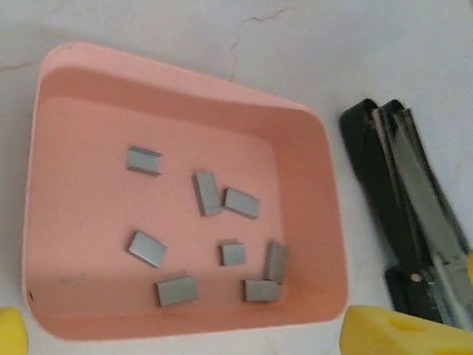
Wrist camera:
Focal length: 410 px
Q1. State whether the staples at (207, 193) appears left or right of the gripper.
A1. right

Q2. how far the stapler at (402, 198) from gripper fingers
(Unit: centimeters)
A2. 28.2

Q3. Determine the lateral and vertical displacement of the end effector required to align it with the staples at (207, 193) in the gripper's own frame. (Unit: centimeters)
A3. right: 1.6 / down: 4.4

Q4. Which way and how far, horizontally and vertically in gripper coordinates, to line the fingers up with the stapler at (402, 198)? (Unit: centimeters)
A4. right: 17.4 / down: 7.9

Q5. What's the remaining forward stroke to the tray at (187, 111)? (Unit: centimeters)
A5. 17.4

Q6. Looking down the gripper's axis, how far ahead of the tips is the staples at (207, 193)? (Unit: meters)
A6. 0.149

